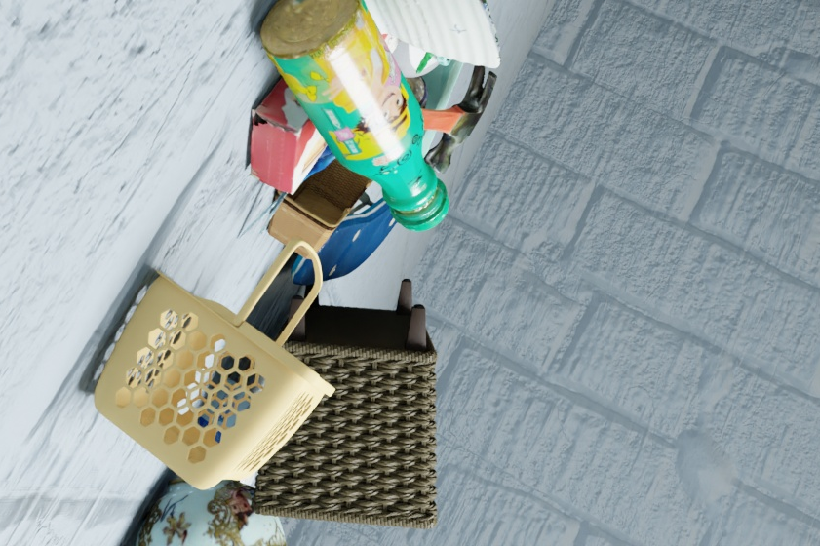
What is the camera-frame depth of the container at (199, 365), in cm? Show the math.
Edges: (97, 409), (315, 251)
Actual size across the line of sight ≈ 18.9 cm
Apparent size = √((315 − 97)² + (409 − 251)²) = 269 px
Focal length ≈ 890 px
Depth = focal length × actual size ÷ apparent size = 890 × 18.9 ÷ 269 = 62.5 cm
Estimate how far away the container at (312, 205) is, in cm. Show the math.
Edges: (343, 166), (282, 244)
Actual size across the line of sight ≈ 9.2 cm
Apparent size = √((343 − 282)² + (244 − 166)²) = 99 px
Depth = focal length × actual size ÷ apparent size = 890 × 9.2 ÷ 99 = 82.7 cm
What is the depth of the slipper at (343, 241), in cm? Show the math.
Edges: (292, 282), (389, 206)
Actual size across the line of sight ≈ 14.2 cm
Apparent size = √((389 − 292)² + (282 − 206)²) = 123 px
Depth = focal length × actual size ÷ apparent size = 890 × 14.2 ÷ 123 = 102.7 cm
